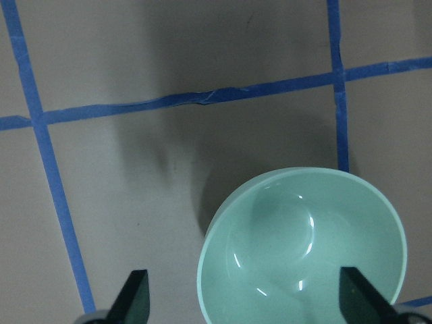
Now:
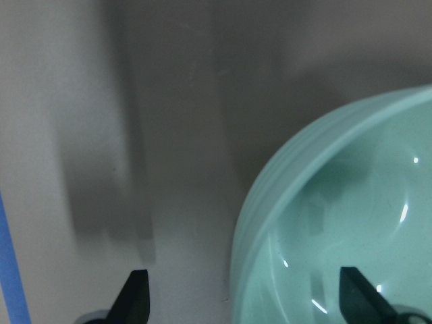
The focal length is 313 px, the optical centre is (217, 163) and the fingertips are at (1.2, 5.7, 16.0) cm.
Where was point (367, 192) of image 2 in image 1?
[280, 218]
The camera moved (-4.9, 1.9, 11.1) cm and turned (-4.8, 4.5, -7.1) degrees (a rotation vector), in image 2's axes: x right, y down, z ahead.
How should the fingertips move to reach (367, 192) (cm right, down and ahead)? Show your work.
In image 1: (280, 218)
Lens distortion: small
Without the rotation = (280, 218) rotated by (4.8, -4.5, 7.1) degrees = (249, 197)
Disparity in x = 249 - 367 = -118 px
Pixels from centre = 249 - 217 = 32 px
Depth = (focal length * move right - pixels from centre * move ahead) / disparity = (313 * (-4.9) - 32 * 11.1) / (-118) = (-1533.7 - 355.2) / (-118) = -1888.9 / (-118) = 16.0 cm
Right of the camera = (x - centre x) * depth / focal length = (367 - 217) * 16.0 / 313 = 7.7 cm
Down from the camera = (y - centre y) * depth / focal length = (192 - 163) * 16.0 / 313 = 1.5 cm
Offset = (right, down, depth) - fingertips = (7.7, 1.5, 16.0) - (1.2, 5.7, 16.0) = (6.5, -4.2, 0.0) cm
Between the fingers? no
